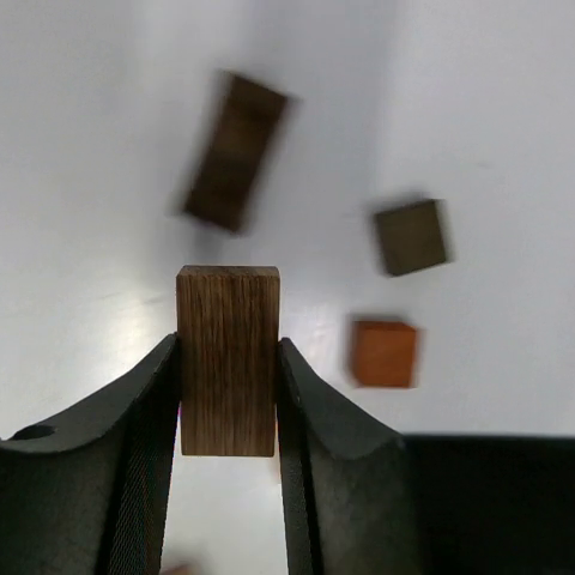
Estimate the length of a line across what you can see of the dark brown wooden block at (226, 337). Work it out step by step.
True span ≈ 5.8 cm
Opposite edges: (225, 454), (228, 267)
Span in the image = √((228 - 225)² + (454 - 267)²) = 187 px
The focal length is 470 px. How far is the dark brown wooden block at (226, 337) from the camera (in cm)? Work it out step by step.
Distance from the camera = focal length × true span / span in the image = 470 × 5.8 / 187 = 14.6 cm
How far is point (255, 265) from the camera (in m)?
0.216
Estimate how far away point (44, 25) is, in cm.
19.2
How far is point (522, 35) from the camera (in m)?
0.208
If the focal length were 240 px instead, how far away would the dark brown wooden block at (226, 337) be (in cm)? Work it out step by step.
Distance from the camera = focal length × true span / span in the image = 240 × 5.8 / 187 = 7.4 cm
